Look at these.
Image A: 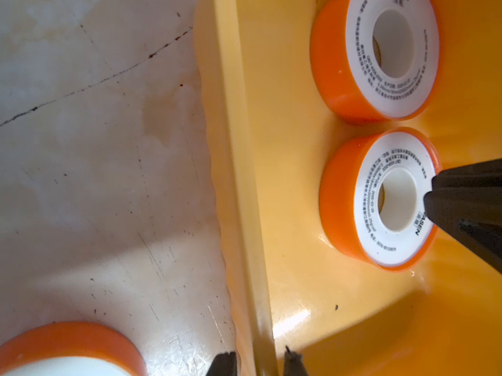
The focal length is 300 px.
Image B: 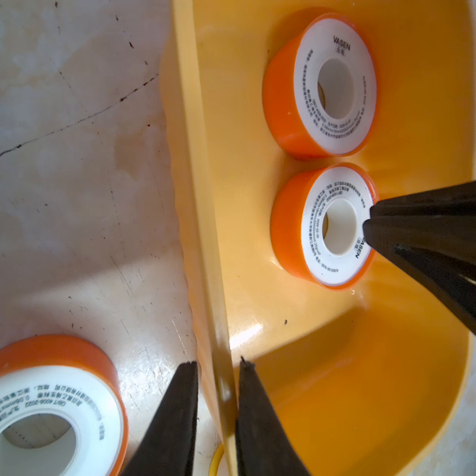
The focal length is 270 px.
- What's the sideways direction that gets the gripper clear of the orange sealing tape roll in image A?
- left
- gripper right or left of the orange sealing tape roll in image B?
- left
